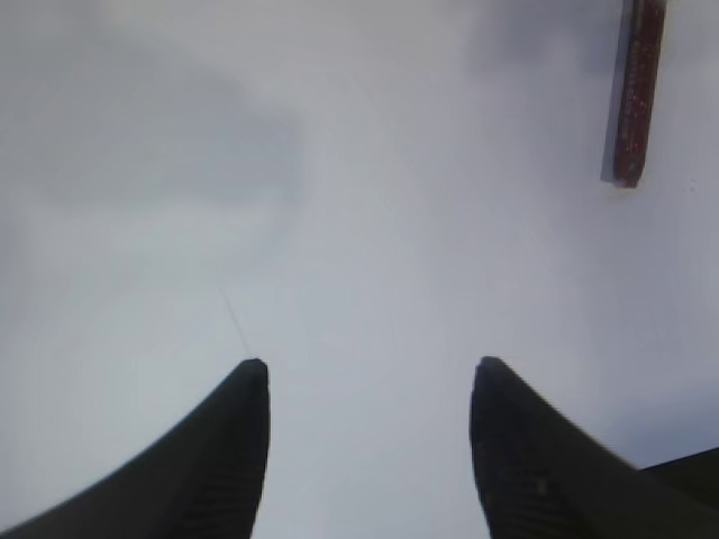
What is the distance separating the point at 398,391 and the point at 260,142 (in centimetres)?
15.1

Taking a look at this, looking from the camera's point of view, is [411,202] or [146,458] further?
[411,202]

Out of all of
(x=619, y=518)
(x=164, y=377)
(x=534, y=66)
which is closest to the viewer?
(x=619, y=518)

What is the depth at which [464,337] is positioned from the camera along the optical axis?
0.296 meters

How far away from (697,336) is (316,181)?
219 millimetres

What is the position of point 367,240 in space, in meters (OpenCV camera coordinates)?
(0.004, -0.005, 0.285)

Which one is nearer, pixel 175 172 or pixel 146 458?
pixel 146 458

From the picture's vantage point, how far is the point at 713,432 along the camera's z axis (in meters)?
0.310

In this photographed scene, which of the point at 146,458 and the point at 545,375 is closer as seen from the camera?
the point at 146,458

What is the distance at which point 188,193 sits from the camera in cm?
27.9

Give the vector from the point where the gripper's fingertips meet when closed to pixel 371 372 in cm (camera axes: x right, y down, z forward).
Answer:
(0.4, 3.4, 17.8)

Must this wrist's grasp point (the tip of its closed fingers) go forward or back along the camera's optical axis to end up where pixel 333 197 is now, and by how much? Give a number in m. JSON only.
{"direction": "forward", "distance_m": 0.160}

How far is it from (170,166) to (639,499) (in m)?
0.255

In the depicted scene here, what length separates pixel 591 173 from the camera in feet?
0.922

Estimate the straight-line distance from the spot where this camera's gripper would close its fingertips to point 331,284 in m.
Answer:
0.170

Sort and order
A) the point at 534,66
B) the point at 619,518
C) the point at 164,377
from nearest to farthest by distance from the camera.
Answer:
the point at 619,518
the point at 534,66
the point at 164,377

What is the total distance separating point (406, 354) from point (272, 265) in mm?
86

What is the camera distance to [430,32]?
0.267 metres

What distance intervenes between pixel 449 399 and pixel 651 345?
111mm

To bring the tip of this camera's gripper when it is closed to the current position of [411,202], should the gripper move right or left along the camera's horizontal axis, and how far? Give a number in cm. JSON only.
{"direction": "right", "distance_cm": 2.4}

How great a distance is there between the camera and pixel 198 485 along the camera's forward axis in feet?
0.242

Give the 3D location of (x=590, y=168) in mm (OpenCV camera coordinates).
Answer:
(117, -41, 281)

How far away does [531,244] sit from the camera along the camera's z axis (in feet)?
0.942

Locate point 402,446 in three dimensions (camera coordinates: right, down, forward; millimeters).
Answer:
(24, 108, 308)

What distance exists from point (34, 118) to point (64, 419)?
0.519ft

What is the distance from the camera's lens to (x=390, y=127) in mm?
275

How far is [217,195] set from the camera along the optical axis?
279 mm
